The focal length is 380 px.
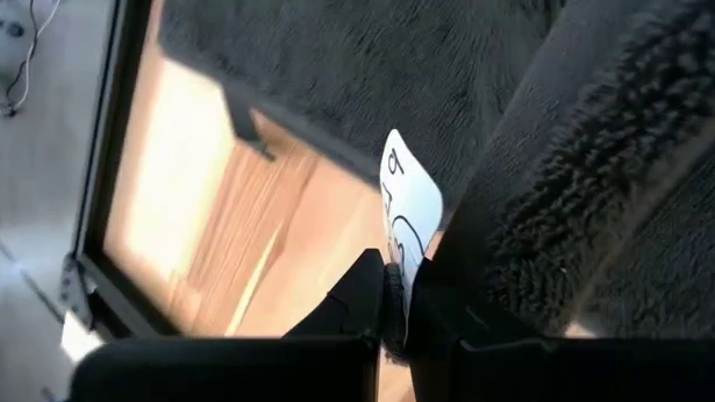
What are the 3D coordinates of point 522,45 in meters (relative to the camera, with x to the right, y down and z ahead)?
(0.072, -0.067, 0.162)

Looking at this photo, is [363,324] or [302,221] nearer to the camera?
[363,324]

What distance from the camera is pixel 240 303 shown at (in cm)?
30.7

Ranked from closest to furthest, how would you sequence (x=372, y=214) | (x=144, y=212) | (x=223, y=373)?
(x=223, y=373), (x=372, y=214), (x=144, y=212)

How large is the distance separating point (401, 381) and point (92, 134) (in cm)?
33.1

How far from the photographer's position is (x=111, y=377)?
1.37 inches

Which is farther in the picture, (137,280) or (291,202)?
(137,280)

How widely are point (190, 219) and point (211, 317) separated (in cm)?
8.9

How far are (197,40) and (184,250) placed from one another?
0.573 ft

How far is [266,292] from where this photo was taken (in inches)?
11.42

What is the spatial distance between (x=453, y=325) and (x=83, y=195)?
0.410 m

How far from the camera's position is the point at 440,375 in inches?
2.59

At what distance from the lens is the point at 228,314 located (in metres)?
0.317

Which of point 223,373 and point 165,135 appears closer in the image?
point 223,373

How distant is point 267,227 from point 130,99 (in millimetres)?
178

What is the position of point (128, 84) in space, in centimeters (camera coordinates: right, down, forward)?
(-19.7, -10.0, 32.1)

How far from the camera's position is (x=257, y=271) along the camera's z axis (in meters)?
0.291

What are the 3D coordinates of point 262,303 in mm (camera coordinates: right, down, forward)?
(-75, 81, 295)

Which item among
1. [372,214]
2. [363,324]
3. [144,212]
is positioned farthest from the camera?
[144,212]

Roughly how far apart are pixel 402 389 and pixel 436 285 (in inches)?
7.77

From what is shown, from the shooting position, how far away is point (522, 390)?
4.0 cm

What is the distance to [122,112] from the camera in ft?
1.085

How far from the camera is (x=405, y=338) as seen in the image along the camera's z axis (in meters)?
0.088
